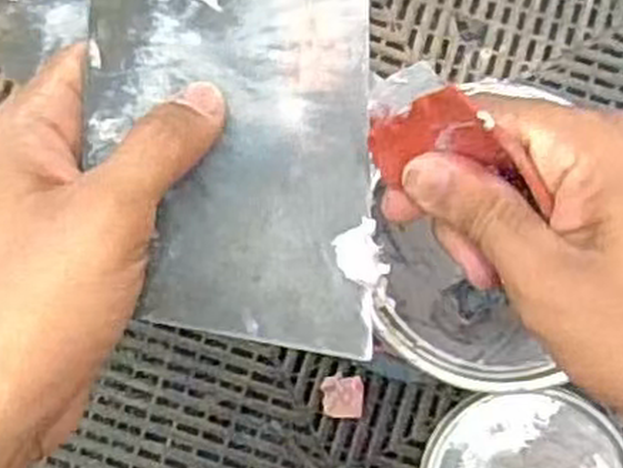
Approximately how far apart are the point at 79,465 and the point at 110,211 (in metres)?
0.456

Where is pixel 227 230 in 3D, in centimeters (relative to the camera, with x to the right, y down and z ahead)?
(-2.9, -0.1, 30.0)

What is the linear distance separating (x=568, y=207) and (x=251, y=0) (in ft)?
0.411

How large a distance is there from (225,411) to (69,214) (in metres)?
0.447

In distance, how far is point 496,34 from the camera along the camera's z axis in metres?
0.720

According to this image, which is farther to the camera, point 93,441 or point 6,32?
point 93,441

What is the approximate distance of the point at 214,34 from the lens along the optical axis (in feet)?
0.999

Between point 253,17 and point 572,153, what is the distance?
11.5cm

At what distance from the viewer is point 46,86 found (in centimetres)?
28.0

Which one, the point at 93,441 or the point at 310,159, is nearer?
the point at 310,159

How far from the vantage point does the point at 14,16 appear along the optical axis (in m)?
0.315

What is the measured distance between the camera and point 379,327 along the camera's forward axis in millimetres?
484

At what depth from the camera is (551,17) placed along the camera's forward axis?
2.380 feet

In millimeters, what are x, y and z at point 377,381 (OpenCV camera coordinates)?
(48, 110, 686)

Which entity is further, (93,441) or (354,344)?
(93,441)

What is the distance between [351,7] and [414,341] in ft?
0.711

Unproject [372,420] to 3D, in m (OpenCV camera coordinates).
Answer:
(0.044, 0.138, 0.682)

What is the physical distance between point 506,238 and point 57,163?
0.464ft

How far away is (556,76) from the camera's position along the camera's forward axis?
2.353 ft

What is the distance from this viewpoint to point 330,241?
312mm

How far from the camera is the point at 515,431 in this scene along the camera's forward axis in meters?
0.681
